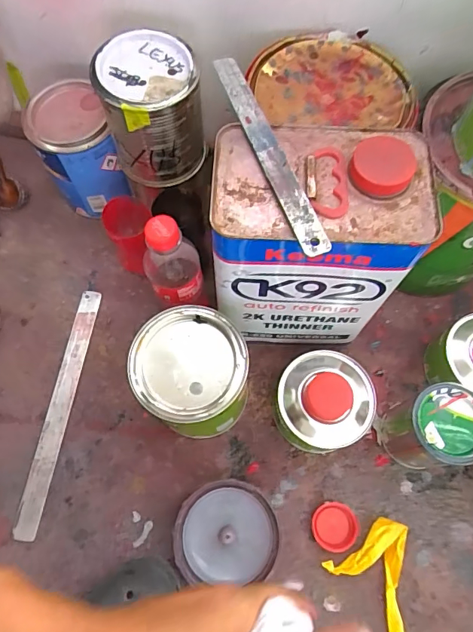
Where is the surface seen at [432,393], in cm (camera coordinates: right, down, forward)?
(19.0, 7.5, 42.9)

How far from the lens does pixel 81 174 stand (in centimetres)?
51.5

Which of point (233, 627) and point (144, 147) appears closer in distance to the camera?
point (233, 627)

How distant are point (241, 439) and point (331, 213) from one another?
0.289 m

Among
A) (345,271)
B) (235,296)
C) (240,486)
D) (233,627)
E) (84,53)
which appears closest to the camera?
(233,627)

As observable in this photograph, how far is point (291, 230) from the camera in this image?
1.056 feet

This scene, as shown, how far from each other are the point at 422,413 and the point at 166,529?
29.1cm

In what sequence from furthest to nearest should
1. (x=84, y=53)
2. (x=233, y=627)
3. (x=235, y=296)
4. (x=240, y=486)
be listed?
(x=84, y=53) > (x=240, y=486) > (x=235, y=296) > (x=233, y=627)

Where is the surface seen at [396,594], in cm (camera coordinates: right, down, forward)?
(16.3, 28.4, 45.2)

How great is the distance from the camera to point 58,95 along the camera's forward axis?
52.5cm

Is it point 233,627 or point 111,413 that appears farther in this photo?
point 111,413

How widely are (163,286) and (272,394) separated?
190mm

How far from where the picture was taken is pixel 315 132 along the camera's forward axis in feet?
1.151

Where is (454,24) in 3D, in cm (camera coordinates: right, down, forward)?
(21.4, -28.6, 43.4)

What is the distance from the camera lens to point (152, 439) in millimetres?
504

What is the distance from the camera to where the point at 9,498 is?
0.482m

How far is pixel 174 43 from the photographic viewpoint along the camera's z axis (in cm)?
43.1

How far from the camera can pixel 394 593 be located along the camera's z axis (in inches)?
17.39

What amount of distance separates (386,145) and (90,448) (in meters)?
0.428

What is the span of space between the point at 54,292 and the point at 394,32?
1.603 ft

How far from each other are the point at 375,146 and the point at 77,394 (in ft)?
1.357

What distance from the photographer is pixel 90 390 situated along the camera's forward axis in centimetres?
52.6

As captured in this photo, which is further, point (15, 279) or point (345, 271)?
point (15, 279)
